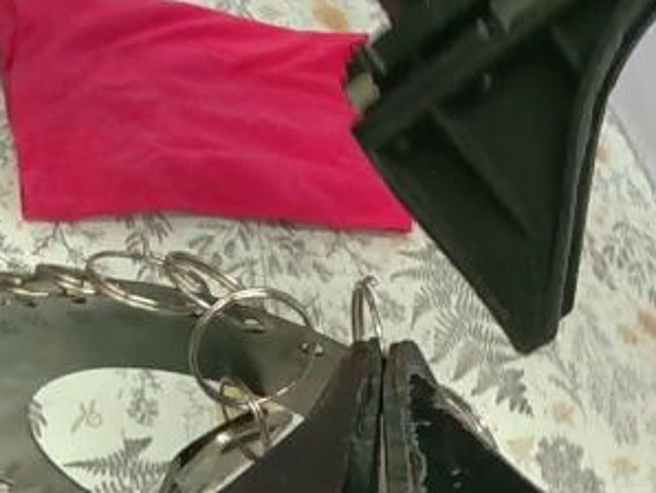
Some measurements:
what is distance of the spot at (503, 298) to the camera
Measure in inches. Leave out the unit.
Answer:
10.1
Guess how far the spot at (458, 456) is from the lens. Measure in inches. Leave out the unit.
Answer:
3.6
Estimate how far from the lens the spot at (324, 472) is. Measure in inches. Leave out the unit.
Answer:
3.5
